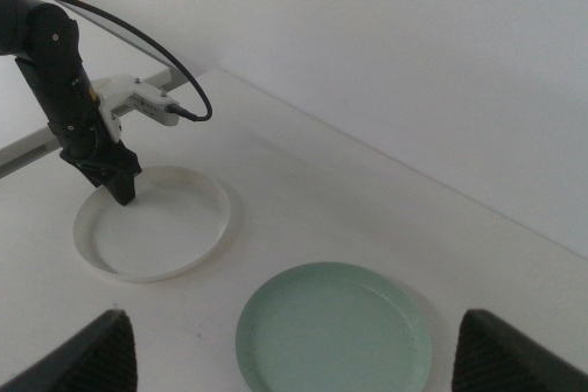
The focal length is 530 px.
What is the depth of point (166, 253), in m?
0.610
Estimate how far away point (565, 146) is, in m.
0.540
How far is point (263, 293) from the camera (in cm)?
55.4
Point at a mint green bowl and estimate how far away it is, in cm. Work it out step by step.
Pixel: (334, 340)
Edge pixels: (236, 341), (429, 341)
Size in the image = 429 - 236 = 193 px
Real size ≈ 18.8 cm
Depth = focal length × real size / size in the image = 530 × 18.8 / 193 = 51.6 cm
